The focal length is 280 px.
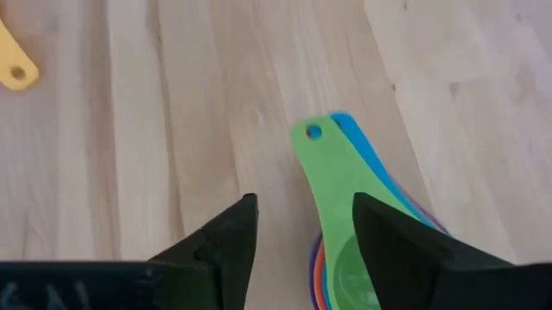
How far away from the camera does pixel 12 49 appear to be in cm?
23.3

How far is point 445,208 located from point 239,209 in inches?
7.12

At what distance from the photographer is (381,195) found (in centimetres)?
14.5

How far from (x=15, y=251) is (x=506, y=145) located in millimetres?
387

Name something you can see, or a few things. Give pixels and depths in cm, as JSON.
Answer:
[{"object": "green handle", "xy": [332, 186], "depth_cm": 15.0}]

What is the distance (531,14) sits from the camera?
246mm

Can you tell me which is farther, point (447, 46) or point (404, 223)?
point (447, 46)

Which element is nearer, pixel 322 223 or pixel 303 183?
pixel 322 223

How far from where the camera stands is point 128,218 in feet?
0.698

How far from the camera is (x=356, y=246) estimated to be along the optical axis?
0.140m

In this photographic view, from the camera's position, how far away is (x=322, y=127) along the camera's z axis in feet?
0.550

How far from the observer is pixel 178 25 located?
0.857 ft

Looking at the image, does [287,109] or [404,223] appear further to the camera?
[287,109]

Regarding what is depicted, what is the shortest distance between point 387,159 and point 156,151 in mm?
185

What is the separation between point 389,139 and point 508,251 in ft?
0.367

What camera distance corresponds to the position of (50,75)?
9.95 inches

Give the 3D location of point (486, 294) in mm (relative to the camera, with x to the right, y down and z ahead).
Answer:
(35, 23, 46)

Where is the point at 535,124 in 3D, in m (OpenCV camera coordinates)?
(0.204, -0.026, 0.218)
